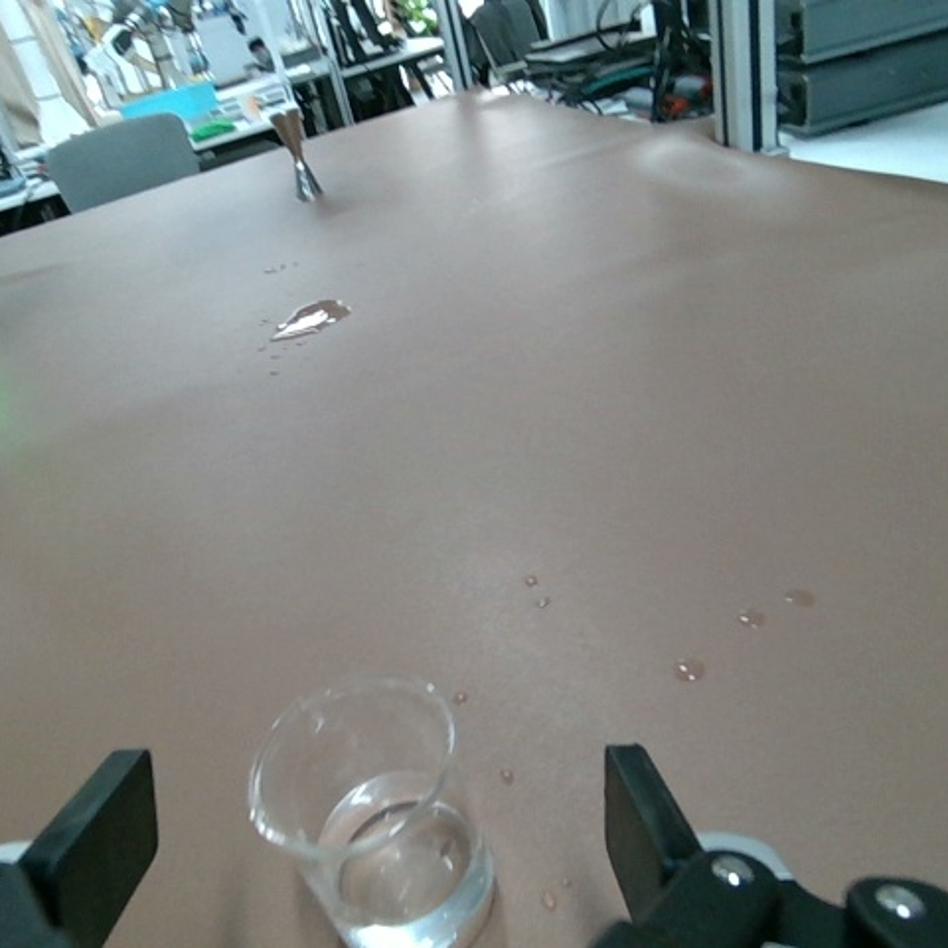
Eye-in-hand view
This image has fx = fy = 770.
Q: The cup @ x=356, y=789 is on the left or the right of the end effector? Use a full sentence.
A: To line up with the cup @ x=356, y=789, the gripper must shift left.
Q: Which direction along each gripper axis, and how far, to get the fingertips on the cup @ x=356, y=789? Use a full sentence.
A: The fingertips will meet the cup @ x=356, y=789 after a gripper-frame move of 0.5 inches to the left, 1.8 inches down and 2.7 inches forward.
